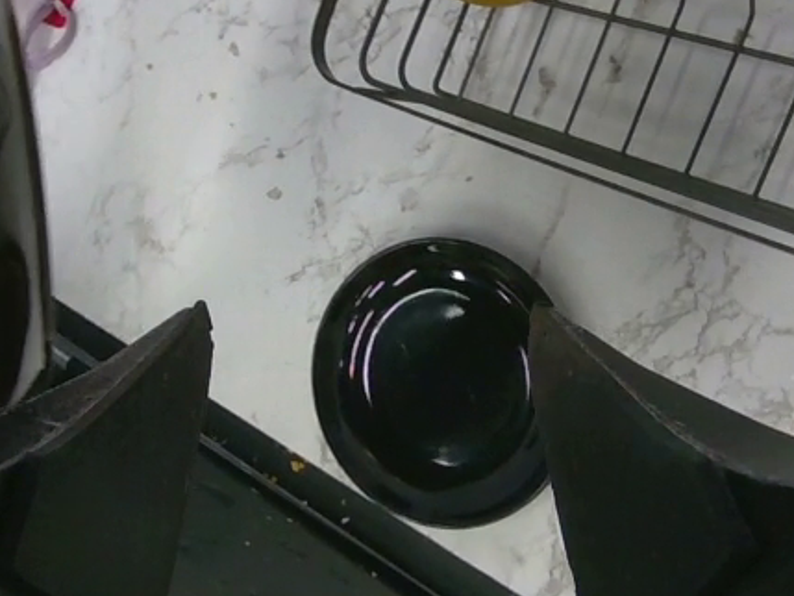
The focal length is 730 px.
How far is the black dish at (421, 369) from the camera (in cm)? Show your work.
Physical size ≈ 14.7 cm
Edges: (429, 522), (432, 239)
Size in pixels = √((432 − 429)² + (522 − 239)²) = 283 px
Distance from the camera = focal length × physical size / size in pixels = 730 × 14.7 / 283 = 37.9 cm
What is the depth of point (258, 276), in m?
0.458
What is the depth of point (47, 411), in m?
0.091
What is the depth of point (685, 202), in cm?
34.8
